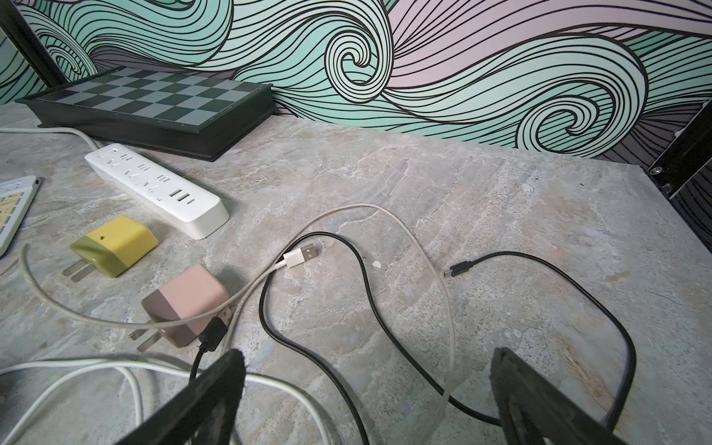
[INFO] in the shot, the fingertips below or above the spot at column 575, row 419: above
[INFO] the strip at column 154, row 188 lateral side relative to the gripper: left
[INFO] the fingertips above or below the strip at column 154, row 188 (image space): below
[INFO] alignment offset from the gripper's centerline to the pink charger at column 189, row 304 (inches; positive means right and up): [-5.1, -1.8]
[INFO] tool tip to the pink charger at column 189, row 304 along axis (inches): 3.0
